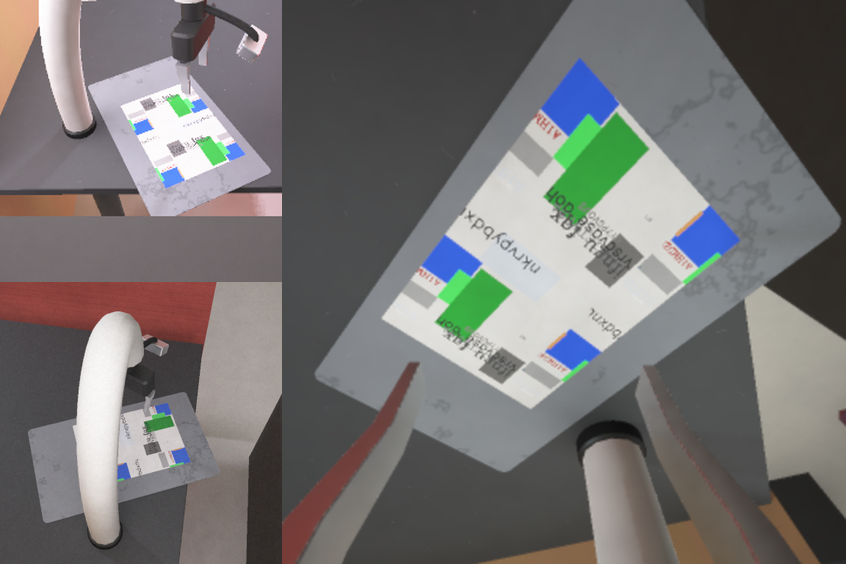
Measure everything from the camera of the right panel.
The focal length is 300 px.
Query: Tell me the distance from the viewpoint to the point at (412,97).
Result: 21.5 cm
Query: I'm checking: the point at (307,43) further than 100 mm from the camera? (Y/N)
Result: Y
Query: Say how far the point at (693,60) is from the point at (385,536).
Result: 78.4 cm
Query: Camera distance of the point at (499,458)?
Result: 41.6 cm
